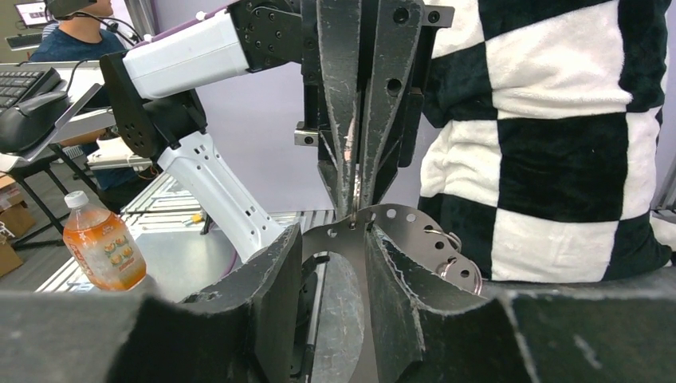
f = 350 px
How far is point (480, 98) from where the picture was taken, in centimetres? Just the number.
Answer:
49.4
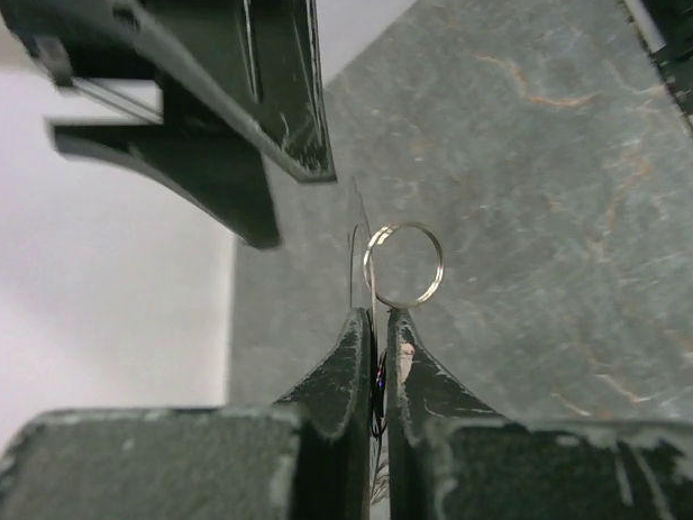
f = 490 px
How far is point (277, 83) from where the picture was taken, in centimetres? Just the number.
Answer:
17.4
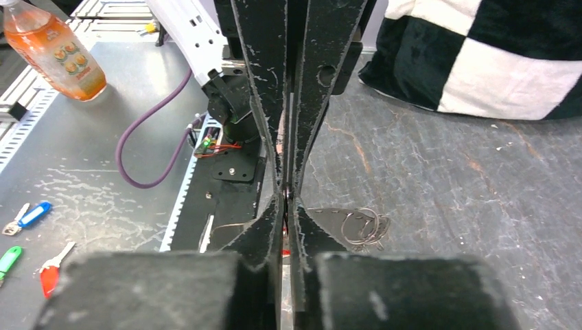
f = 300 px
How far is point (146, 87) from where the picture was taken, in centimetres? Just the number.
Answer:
60.9
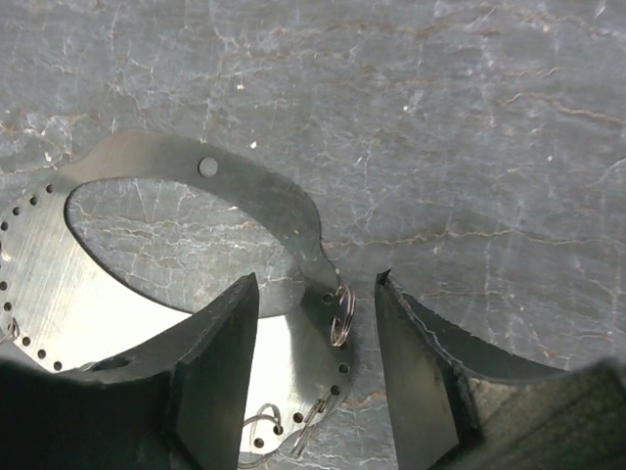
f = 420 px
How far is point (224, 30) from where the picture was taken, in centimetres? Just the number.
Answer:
18.2
